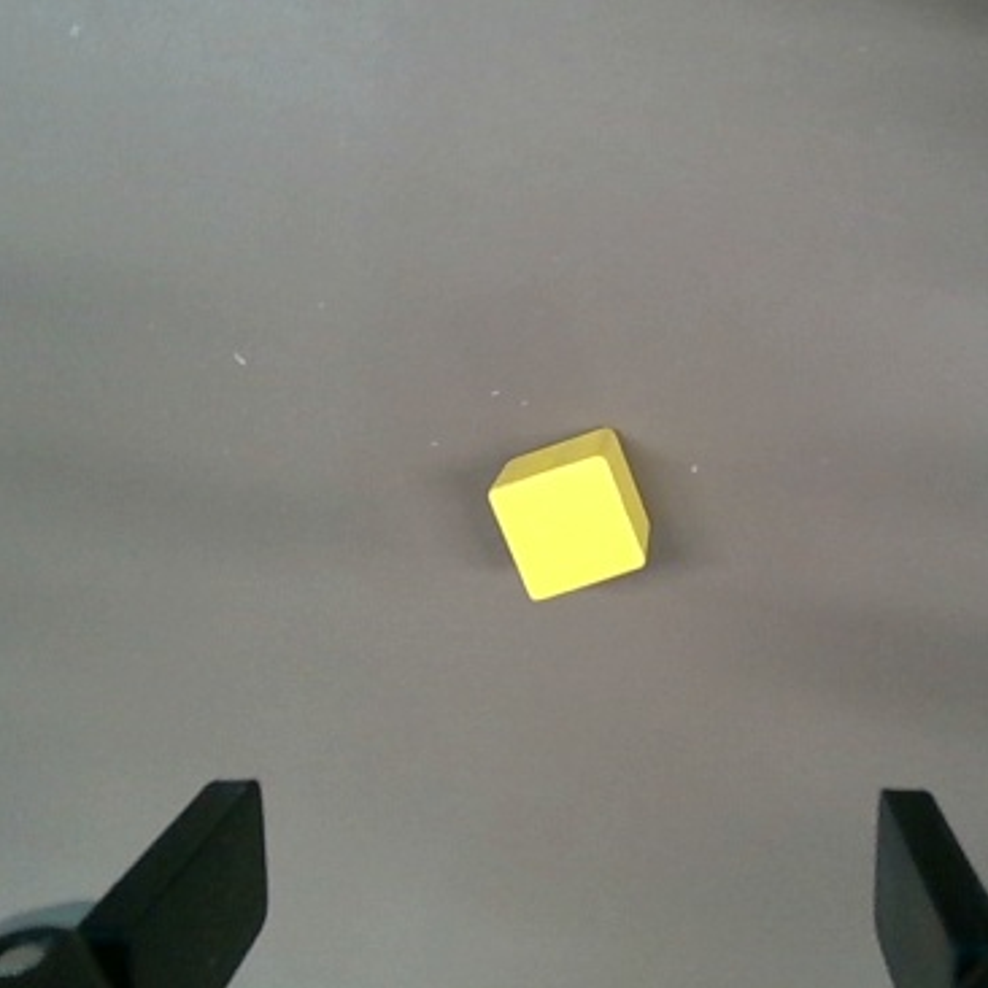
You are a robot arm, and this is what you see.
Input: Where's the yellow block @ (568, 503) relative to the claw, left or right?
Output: left
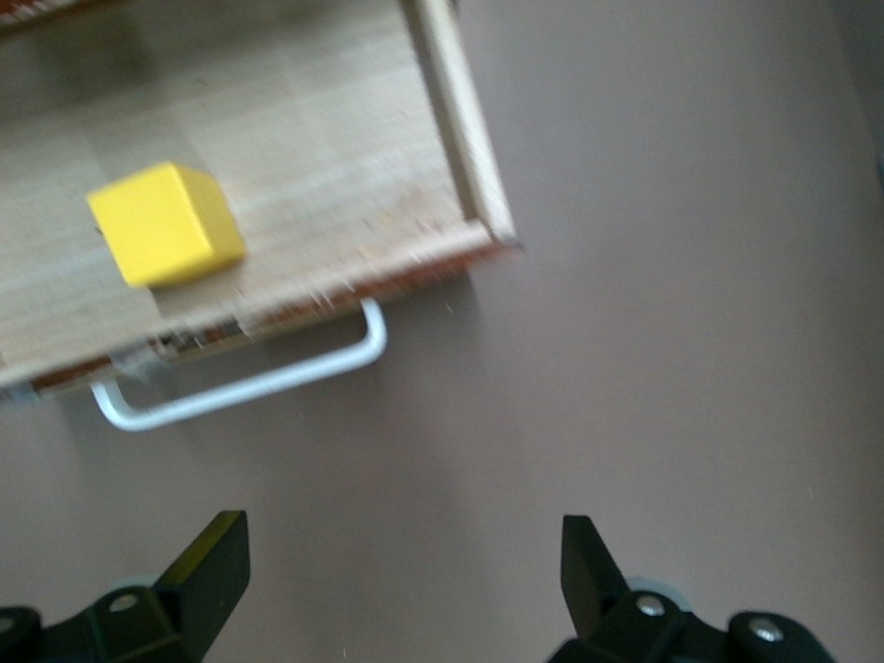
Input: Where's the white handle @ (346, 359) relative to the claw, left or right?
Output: left
